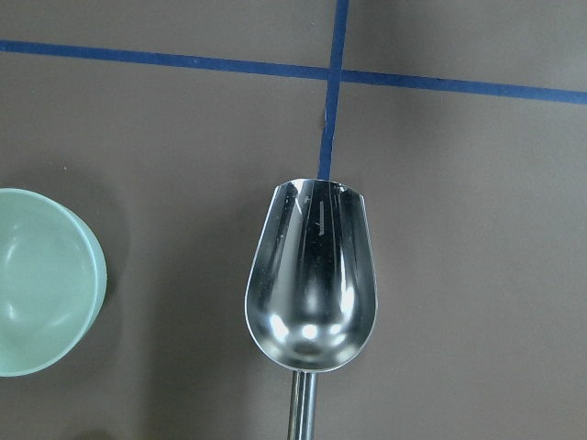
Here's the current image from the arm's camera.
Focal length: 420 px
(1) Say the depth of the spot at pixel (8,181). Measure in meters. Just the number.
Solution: 0.363
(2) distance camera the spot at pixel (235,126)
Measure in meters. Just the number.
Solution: 0.356
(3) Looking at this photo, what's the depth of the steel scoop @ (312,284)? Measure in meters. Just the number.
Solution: 0.319
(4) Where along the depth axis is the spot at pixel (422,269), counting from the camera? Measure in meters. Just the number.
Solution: 0.347
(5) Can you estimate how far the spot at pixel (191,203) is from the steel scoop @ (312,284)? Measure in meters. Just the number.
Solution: 0.123
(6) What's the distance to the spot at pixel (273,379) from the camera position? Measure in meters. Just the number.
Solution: 0.348
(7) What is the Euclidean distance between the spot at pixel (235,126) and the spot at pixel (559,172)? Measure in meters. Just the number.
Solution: 0.269
